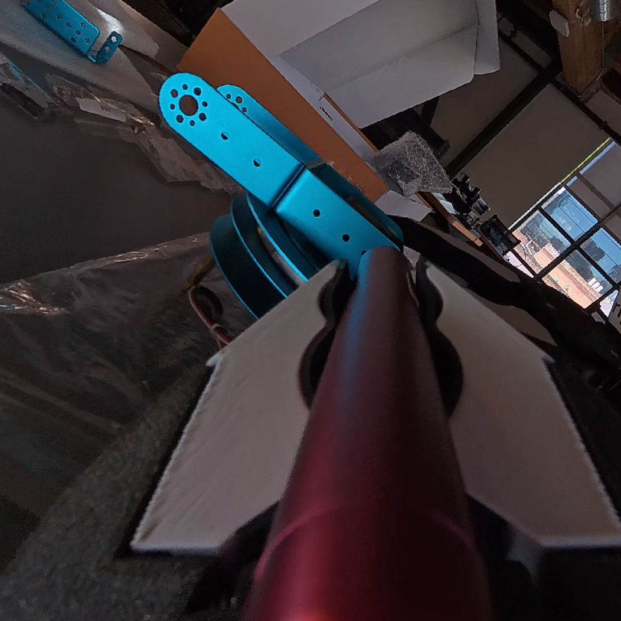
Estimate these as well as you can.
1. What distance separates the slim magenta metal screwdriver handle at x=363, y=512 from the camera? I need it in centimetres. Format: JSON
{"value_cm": 5.1}
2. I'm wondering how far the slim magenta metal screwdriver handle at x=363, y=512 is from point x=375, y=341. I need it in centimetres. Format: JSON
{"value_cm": 4.0}
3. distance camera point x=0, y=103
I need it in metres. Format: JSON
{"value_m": 0.286}
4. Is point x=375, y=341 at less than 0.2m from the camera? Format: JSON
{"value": true}
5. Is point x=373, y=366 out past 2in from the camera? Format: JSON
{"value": true}
